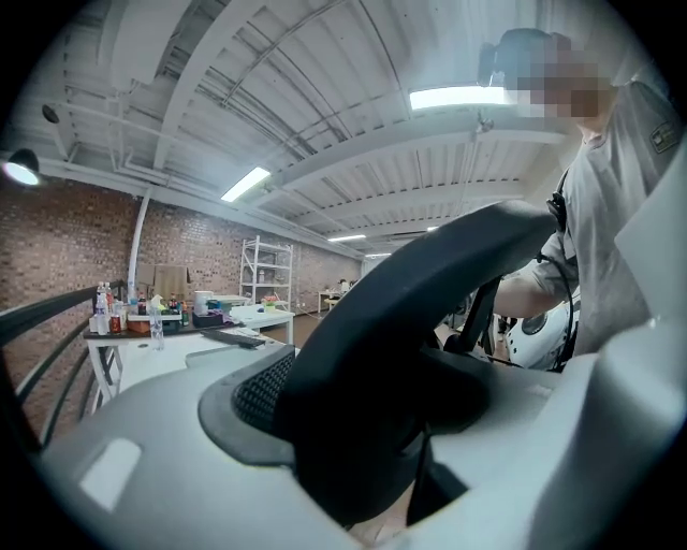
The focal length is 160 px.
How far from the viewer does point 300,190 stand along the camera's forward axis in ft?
10.022

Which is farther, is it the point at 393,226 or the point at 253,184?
the point at 393,226

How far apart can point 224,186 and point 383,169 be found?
3.072 metres

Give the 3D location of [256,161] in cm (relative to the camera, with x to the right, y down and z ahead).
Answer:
(-139.9, -175.0, 207.2)

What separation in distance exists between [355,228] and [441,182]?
310.4cm

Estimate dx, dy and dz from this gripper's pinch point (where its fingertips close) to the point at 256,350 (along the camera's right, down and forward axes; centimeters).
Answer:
(-45.8, 34.4, 60.5)

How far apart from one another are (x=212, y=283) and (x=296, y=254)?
8.317ft

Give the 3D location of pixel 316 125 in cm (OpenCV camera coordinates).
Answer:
(-34.2, -175.7, 151.8)

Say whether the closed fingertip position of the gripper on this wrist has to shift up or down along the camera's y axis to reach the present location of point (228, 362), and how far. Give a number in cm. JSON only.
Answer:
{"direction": "down", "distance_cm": 33.1}

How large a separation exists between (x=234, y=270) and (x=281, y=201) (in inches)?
73.65

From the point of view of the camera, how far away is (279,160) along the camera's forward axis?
211.6 centimetres

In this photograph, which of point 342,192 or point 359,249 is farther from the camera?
point 359,249

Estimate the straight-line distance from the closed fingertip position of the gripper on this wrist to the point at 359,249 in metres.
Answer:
5.198

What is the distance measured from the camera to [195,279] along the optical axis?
2.339 metres

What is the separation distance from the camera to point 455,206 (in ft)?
10.909

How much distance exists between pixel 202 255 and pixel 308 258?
312.7 cm

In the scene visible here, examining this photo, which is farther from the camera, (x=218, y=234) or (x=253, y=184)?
(x=218, y=234)

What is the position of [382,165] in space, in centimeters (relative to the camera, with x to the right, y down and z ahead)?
(60.0, -169.4, 226.7)

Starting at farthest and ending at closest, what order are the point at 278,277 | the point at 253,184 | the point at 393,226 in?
the point at 393,226, the point at 278,277, the point at 253,184

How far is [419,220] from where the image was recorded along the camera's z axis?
14.127ft

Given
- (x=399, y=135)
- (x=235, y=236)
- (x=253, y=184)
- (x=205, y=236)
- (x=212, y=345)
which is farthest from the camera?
(x=235, y=236)

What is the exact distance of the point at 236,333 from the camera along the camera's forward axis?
0.931 m

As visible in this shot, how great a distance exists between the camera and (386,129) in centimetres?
149.7

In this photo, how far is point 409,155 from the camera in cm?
195.9

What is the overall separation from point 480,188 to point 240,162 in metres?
4.171

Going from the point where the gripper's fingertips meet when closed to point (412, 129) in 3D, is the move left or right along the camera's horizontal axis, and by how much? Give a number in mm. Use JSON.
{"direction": "right", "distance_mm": 740}

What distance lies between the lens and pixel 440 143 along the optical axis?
4.431 ft
